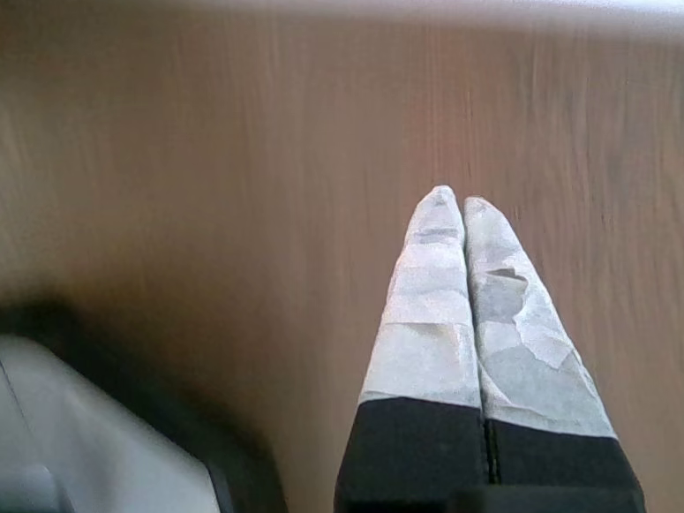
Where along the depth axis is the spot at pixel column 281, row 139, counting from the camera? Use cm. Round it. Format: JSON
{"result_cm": 61}

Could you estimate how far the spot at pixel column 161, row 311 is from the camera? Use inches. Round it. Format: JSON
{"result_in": 25}

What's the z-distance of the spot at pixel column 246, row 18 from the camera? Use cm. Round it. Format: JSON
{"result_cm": 60}

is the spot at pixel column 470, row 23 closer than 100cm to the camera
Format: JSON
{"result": true}

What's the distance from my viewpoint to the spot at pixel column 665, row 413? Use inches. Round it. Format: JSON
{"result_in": 25}

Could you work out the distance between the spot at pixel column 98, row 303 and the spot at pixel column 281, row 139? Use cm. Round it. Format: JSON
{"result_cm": 26}

